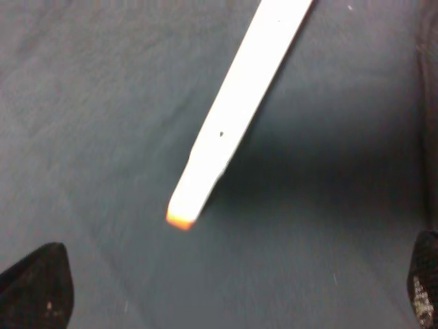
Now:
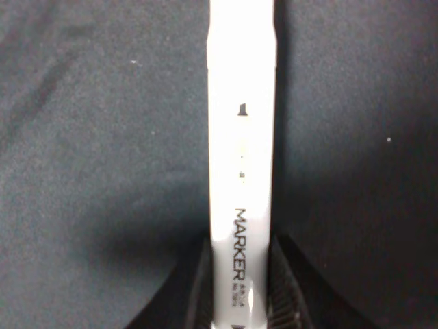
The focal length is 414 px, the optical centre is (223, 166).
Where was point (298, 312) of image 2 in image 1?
on the gripper
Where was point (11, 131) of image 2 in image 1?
out of view
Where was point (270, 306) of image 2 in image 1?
on the gripper
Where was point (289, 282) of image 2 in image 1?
on the gripper
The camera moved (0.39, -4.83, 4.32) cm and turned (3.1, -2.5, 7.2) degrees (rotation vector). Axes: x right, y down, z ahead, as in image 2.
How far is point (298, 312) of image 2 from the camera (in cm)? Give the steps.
In image 1: it moves with the camera, so can't triangulate
Depth ≈ 8.3 cm
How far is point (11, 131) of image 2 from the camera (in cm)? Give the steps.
In image 1: out of view, so can't triangulate
Depth ≈ 12.0 cm
